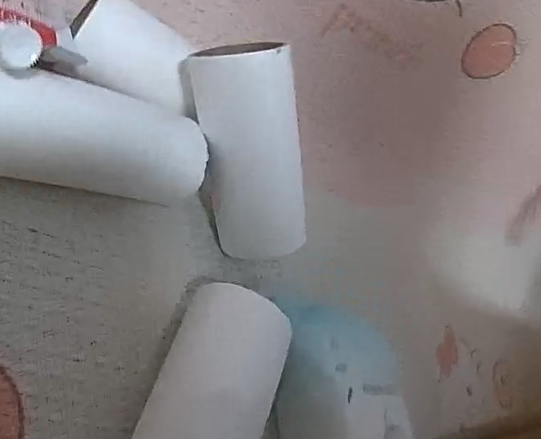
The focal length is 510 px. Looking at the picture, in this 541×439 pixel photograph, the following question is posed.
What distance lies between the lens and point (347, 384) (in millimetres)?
225

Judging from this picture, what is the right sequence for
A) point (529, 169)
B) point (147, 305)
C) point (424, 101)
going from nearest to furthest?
point (147, 305)
point (424, 101)
point (529, 169)

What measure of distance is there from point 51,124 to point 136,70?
2.51 inches

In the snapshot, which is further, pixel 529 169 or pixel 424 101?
pixel 529 169

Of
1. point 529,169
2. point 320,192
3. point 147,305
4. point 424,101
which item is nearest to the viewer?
point 147,305

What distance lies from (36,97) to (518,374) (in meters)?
0.568

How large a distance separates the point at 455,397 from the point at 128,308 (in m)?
0.311

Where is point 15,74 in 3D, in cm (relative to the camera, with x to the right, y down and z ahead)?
(-9.0, -5.9, 16.5)

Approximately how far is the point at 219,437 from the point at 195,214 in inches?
5.05

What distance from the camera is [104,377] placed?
180 mm

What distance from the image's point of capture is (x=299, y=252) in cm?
31.3

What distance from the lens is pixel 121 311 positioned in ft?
0.661

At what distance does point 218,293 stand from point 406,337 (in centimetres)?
21.2

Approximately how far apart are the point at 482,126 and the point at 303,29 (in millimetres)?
246

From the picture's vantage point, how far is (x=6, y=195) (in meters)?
0.187

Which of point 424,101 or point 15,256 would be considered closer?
point 15,256

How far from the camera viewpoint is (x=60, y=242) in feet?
0.641

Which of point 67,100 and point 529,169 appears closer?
point 67,100

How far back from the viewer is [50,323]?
0.574ft

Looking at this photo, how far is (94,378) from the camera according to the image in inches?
6.97

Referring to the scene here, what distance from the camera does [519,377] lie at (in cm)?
52.8

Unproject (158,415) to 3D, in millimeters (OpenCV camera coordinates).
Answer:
(-40, 69, 167)

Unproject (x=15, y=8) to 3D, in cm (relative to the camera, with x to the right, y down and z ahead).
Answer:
(-10.4, -9.8, 18.6)
